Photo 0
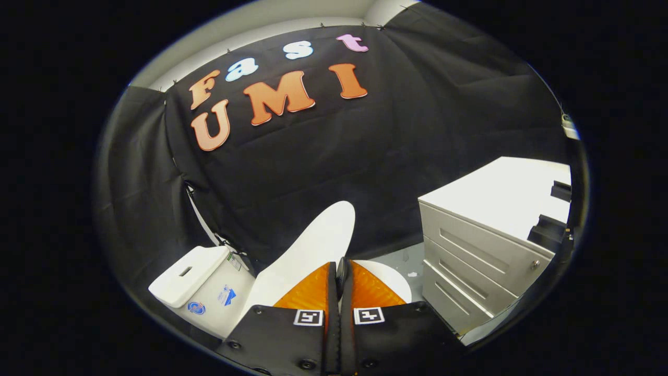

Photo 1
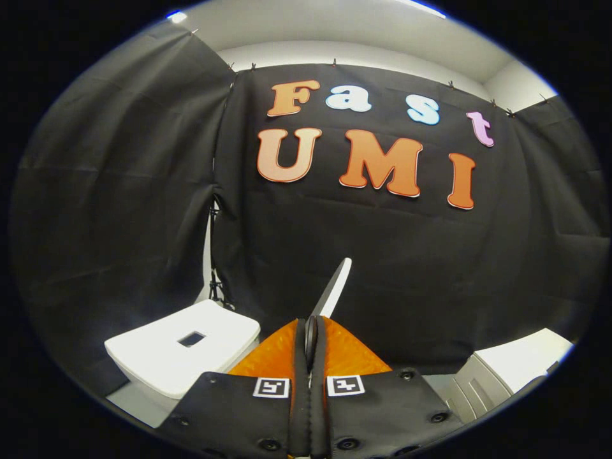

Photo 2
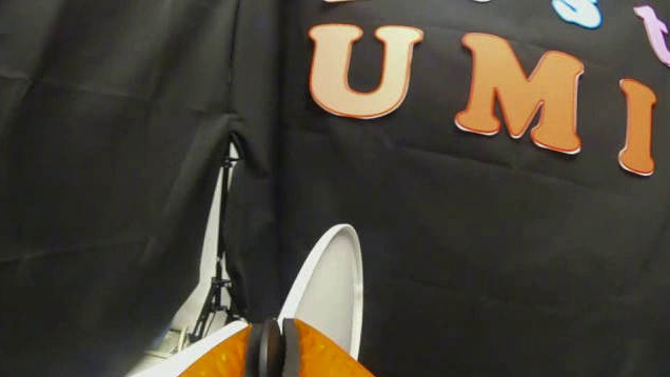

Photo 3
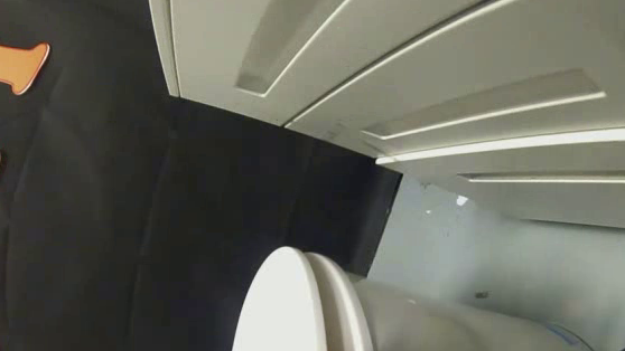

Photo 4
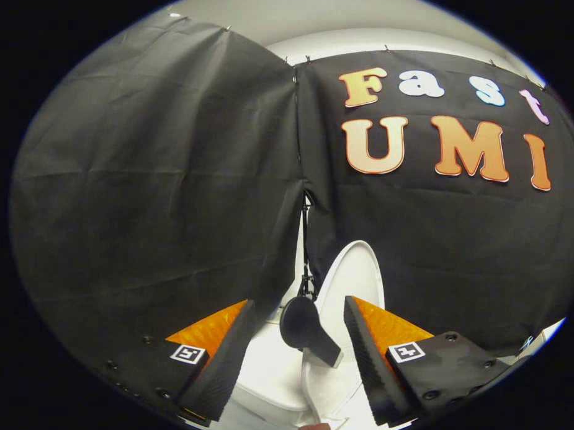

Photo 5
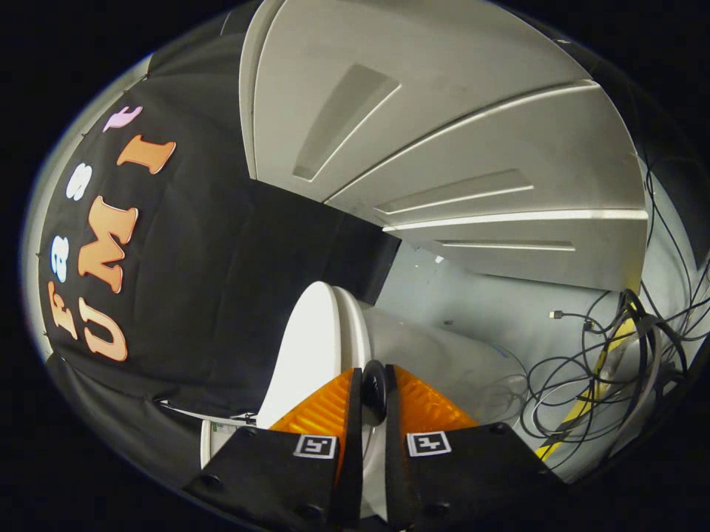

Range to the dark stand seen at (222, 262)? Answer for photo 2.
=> 134.6 centimeters, roughly.
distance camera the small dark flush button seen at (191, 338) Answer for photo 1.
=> Somewhere near 35.5 centimeters.
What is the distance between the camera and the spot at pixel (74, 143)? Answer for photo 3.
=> Somewhere near 82.2 centimeters.
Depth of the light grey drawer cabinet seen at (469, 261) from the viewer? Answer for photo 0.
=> It's roughly 25.9 centimeters from the lens.
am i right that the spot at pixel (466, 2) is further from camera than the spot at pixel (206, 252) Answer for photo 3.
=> no
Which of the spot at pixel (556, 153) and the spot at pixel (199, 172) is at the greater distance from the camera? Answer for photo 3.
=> I'd go with the spot at pixel (199, 172).
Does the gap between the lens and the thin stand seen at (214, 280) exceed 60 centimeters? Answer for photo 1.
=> yes
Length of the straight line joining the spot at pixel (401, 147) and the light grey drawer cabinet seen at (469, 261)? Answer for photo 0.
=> It's about 86.9 centimeters.
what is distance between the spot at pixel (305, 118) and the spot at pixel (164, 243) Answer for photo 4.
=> approx 100.3 centimeters
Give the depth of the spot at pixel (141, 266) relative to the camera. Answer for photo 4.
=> Roughly 56.4 centimeters from the viewpoint.
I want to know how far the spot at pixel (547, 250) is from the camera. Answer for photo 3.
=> Roughly 46.7 centimeters from the viewpoint.
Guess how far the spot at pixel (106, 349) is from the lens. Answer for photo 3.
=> Maybe 90.6 centimeters.
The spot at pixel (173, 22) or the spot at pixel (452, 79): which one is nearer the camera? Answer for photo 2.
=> The spot at pixel (173, 22) is closest.
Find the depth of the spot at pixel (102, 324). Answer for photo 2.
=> Somewhere near 78.0 centimeters.
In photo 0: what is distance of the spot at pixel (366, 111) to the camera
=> It's 88.4 centimeters away.
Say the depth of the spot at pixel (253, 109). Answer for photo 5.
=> Roughly 15.4 centimeters from the viewpoint.
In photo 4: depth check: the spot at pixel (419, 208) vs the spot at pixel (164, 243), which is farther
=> Looks like the spot at pixel (419, 208).
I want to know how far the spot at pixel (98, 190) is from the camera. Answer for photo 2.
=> Somewhere near 68.6 centimeters.
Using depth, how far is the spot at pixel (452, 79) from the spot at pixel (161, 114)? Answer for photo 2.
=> Roughly 81.6 centimeters.
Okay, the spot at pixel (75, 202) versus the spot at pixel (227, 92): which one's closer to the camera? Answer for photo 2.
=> Looks like the spot at pixel (75, 202).
